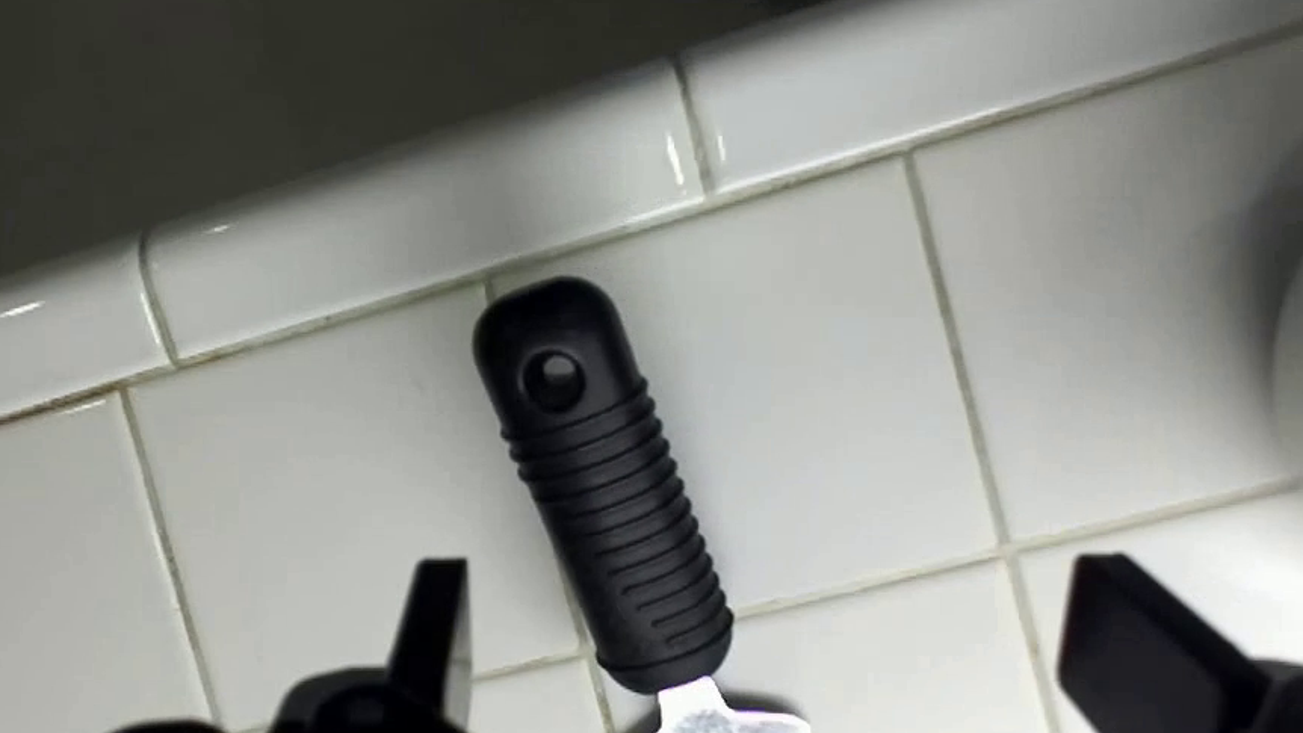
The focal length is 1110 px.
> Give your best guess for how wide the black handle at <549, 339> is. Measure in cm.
3.3 cm
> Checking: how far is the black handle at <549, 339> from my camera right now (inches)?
9.5 in
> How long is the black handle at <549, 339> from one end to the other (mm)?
102 mm
